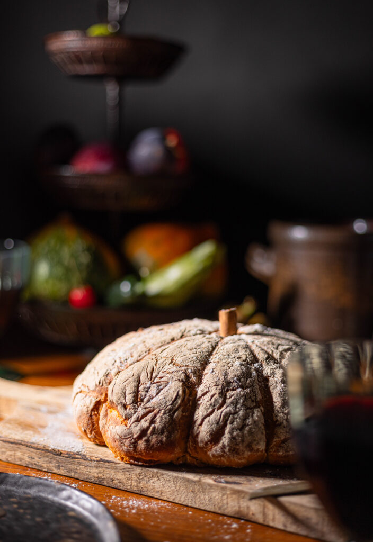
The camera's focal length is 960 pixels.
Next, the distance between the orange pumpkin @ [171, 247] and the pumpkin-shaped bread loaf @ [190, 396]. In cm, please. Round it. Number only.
52
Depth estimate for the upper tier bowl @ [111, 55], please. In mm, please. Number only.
1331
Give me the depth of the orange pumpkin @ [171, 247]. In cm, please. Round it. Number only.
145
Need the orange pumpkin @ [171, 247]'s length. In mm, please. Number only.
159
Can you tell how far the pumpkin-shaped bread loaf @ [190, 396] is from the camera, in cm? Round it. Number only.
96
